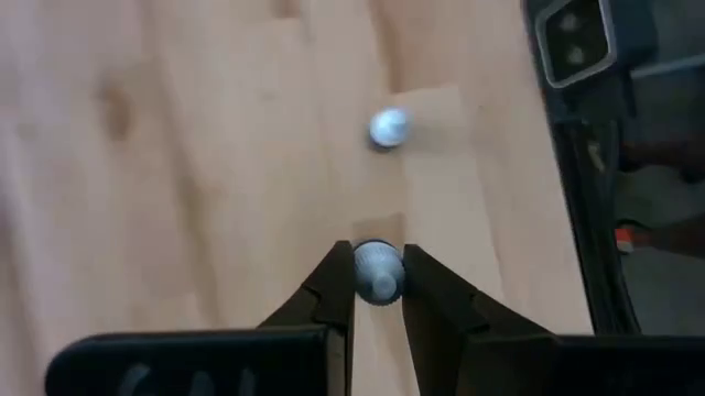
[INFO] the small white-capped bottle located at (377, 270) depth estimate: 3.6 inches.
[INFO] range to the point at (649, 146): 39.5 inches.
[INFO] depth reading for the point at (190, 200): 7.9 inches.
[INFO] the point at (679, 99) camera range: 42.3 inches.
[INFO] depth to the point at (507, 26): 8.5 inches.
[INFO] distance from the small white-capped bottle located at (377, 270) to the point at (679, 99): 56.2 inches.
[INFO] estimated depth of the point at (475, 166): 8.4 inches.
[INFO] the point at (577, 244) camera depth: 8.5 inches.
